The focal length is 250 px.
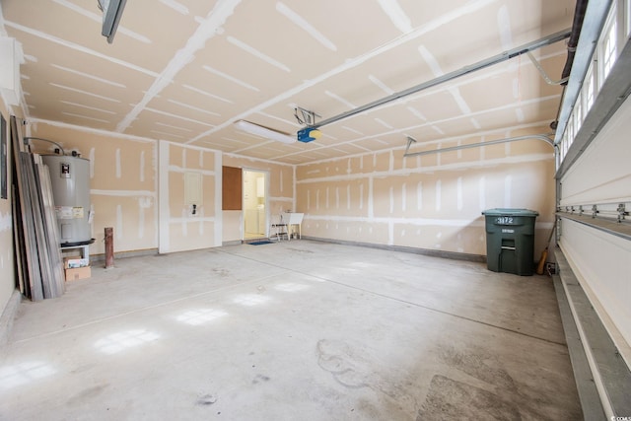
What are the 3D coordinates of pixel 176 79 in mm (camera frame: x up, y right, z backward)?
(1501, -1586, -2861)

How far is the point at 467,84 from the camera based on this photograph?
2.89 metres

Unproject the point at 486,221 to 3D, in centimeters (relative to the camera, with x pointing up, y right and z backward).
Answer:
(-18, 282, -412)

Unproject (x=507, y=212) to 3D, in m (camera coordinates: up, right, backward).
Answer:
(-0.03, 3.00, -3.91)

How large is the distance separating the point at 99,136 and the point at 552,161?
824cm

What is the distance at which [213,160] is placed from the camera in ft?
21.3

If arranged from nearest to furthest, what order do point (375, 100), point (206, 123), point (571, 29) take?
point (571, 29), point (375, 100), point (206, 123)

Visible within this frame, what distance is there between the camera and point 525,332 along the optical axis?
84.1 inches

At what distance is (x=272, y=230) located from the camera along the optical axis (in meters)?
8.02

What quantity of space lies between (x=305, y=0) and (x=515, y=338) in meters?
3.06

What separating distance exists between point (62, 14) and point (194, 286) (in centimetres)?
292

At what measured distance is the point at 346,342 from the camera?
1992 millimetres

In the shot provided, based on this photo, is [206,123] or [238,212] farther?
[238,212]

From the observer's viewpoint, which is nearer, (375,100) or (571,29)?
(571,29)

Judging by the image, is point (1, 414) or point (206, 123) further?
point (206, 123)

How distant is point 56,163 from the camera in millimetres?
3734

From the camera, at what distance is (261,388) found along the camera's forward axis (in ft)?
4.88

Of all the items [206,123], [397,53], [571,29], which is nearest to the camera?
[571,29]

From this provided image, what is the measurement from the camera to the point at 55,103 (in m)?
3.55

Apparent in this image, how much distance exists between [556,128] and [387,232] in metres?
3.59

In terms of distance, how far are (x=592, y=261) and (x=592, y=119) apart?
1.07m

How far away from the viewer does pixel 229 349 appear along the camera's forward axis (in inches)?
74.5

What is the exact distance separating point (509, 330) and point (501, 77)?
101 inches
